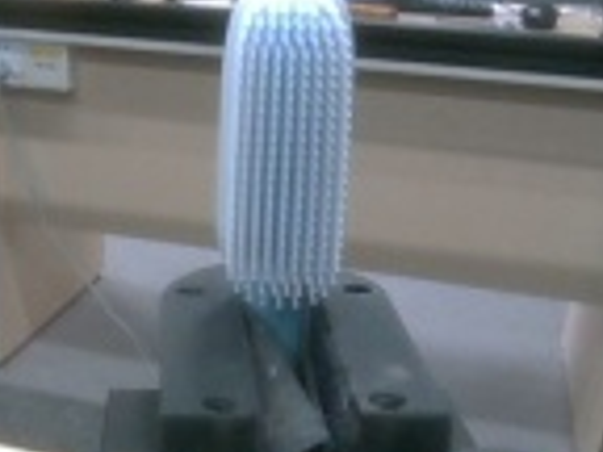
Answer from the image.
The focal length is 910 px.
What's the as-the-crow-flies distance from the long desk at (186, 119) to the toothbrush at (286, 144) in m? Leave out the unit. 1.45
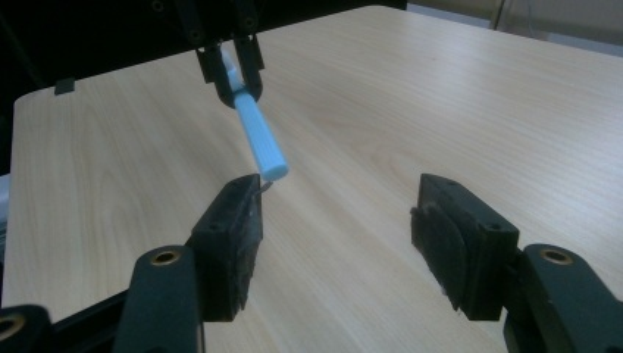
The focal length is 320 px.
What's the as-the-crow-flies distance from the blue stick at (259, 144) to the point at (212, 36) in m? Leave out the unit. 0.08
